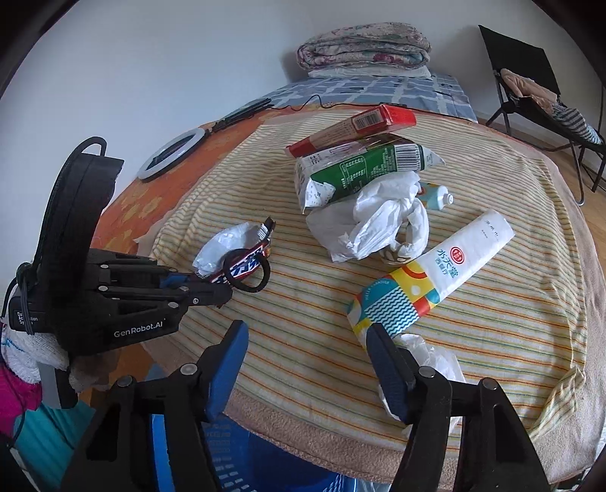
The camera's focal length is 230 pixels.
**What is the depth value of the spot at [273, 213] in cm? Return JSON.**
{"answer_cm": 25.7}

**Out of the spot at [420, 329] and the spot at [266, 214], which is closer in? Return JSON.**
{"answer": "spot at [420, 329]"}

**What is the depth value of the spot at [390, 90] in cm? Return JSON.**
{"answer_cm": 63.7}

**How far is the spot at [321, 310] from me, looking through this camera in cm? Return JSON.**
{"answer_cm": 17.7}

**Estimate how far from the lens the spot at [323, 145] is. I need it in cm. Return JSON.**
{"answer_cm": 23.1}

